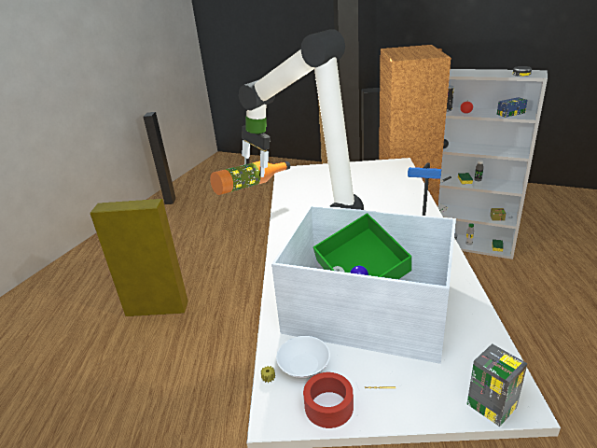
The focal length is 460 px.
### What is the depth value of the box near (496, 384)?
88 centimetres

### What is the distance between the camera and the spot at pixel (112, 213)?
227 centimetres

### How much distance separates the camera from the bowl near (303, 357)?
112 centimetres

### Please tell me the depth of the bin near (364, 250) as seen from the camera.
121 centimetres

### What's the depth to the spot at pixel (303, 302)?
112 centimetres

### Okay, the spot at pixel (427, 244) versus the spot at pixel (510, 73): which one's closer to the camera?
the spot at pixel (427, 244)

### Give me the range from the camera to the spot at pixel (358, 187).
190 centimetres

